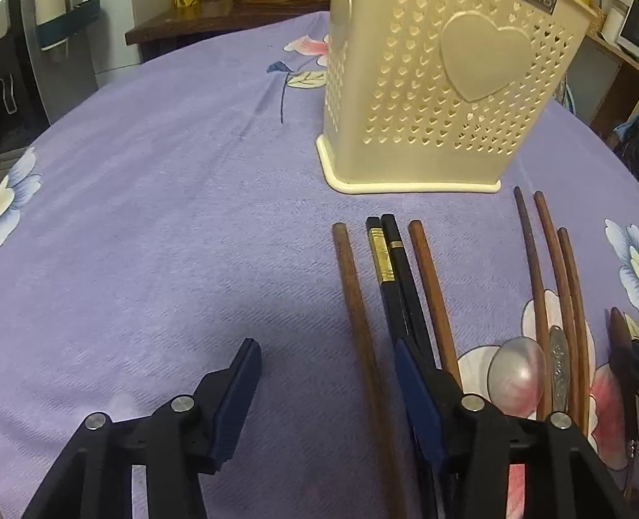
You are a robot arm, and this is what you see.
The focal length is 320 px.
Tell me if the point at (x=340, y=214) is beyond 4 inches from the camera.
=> Yep.
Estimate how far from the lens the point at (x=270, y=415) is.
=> 4.4 inches.
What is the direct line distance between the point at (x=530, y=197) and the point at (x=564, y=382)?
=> 5.9 inches.
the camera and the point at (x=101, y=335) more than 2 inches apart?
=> Yep.
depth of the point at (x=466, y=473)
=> 2.0 inches.
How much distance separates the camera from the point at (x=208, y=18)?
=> 20.4 inches.
